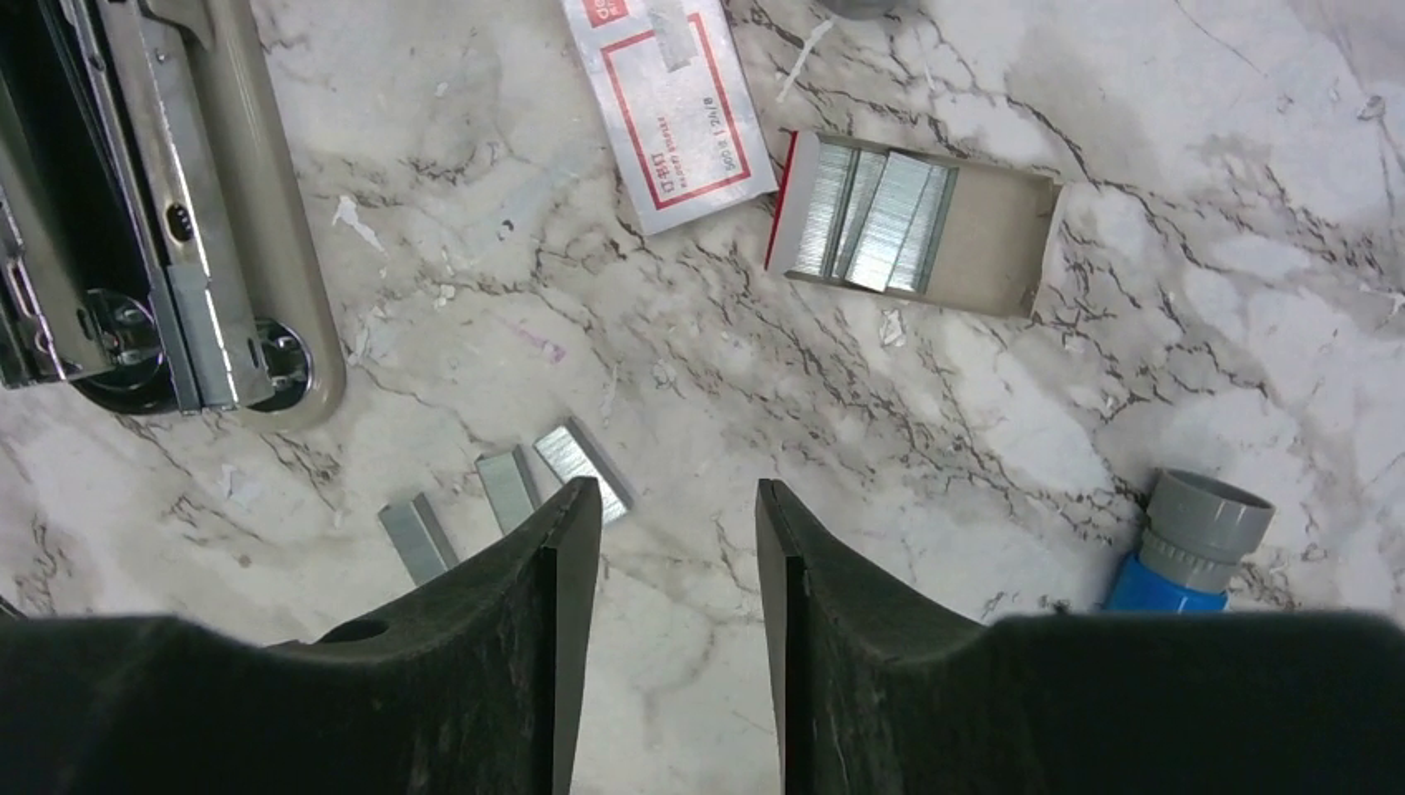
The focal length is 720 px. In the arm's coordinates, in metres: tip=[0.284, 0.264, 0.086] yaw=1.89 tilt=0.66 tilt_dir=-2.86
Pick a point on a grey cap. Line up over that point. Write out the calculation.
Grey cap: pixel (1207, 514)
Where the gripper would land: (684, 413)
Gap right in the picture: about 0.149 m
Gap up in the picture: about -0.027 m
Picture right, in the arm's axes = (cos(yaw), sin(yaw)) = (cos(1.89), sin(1.89)) = (-0.314, 0.949)
Picture up, in the arm's axes = (-sin(yaw), cos(yaw)) = (-0.949, -0.314)
Move = gap right * picture right + gap up * picture up = 0.149 * (-0.314, 0.949) + (-0.027) * (-0.949, -0.314) = (-0.021, 0.150) m
Target = tip + move = (0.284, 0.264) + (-0.021, 0.150) = (0.263, 0.414) m
Length of the move = sqrt((-0.021)^2 + 0.150^2) = 0.151 m
Lined up before moving (within 0.02 m)? 0.151 >= 0.02, so no
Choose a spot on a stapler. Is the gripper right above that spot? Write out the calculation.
Stapler: pixel (163, 293)
Where the gripper would land: (684, 413)
Gap right in the picture: about -0.128 m
Gap up in the picture: about 0.040 m
Picture right, in the arm's axes = (cos(yaw), sin(yaw)) = (cos(1.89), sin(1.89)) = (-0.314, 0.949)
Picture up, in the arm's axes = (-sin(yaw), cos(yaw)) = (-0.949, -0.314)
Move = gap right * picture right + gap up * picture up = -0.128 * (-0.314, 0.949) + 0.040 * (-0.949, -0.314) = (0.002, -0.134) m
Target = tip + move = (0.284, 0.264) + (0.002, -0.134) = (0.286, 0.130) m
Length of the move = sqrt(0.002^2 + (-0.134)^2) = 0.134 m
Lined up (within 0.02 m)? 0.134 >= 0.02, so no
